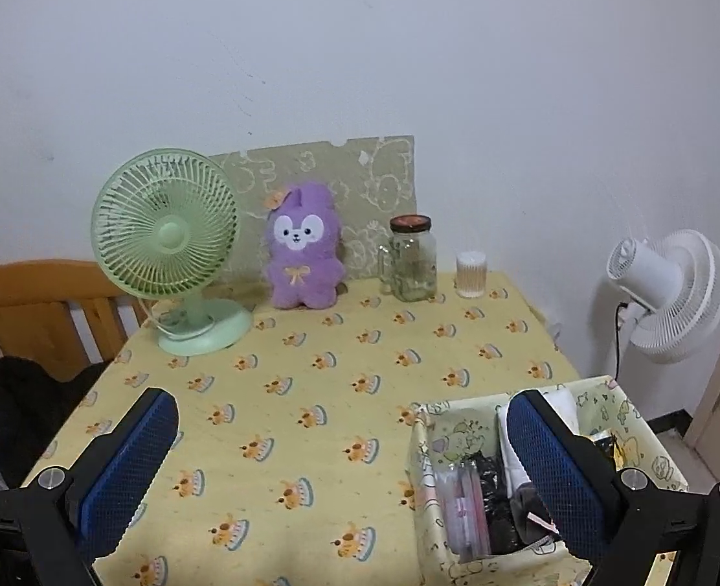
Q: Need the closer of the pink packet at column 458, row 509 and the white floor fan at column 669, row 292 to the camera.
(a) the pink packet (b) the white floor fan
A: (a) the pink packet
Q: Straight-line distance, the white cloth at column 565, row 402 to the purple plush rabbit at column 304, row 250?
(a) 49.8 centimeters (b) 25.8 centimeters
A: (a) 49.8 centimeters
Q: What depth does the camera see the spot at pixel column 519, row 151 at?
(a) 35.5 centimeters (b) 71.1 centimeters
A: (b) 71.1 centimeters
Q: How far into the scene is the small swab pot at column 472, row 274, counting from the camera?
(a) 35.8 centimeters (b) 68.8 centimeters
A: (b) 68.8 centimeters
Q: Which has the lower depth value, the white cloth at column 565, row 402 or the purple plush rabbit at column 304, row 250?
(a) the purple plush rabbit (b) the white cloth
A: (b) the white cloth
